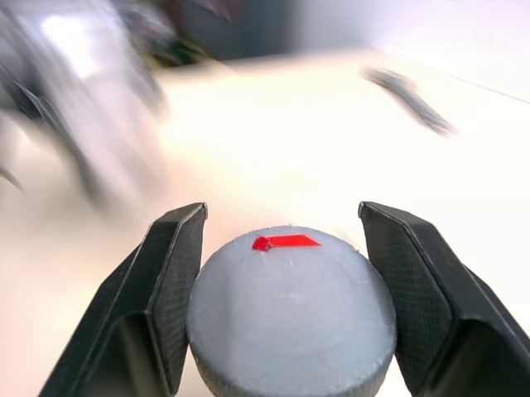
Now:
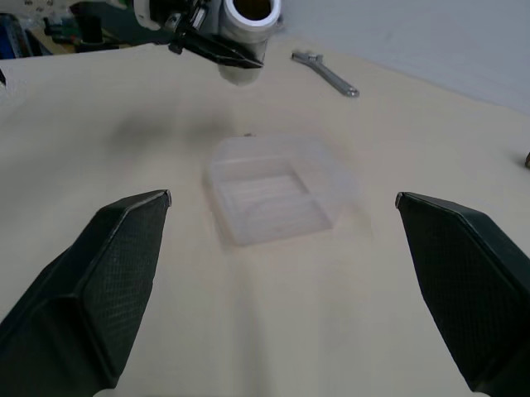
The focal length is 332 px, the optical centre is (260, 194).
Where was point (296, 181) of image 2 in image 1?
hidden
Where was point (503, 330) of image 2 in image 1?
on the gripper
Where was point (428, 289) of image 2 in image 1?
on the gripper
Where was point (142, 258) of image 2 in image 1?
on the gripper
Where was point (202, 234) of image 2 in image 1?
hidden
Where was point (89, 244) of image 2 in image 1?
on the gripper
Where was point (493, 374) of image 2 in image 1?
on the gripper
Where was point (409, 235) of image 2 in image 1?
on the gripper
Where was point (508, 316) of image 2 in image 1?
on the gripper
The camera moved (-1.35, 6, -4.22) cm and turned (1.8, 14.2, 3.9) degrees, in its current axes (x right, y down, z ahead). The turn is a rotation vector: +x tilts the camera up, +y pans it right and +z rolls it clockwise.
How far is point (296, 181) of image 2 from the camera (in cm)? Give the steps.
Same point in image 1: hidden, so can't triangulate
Depth ≈ 35.3 cm
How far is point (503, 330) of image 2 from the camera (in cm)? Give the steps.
Same point in image 1: it moves with the camera, so can't triangulate
Depth ≈ 5.9 cm
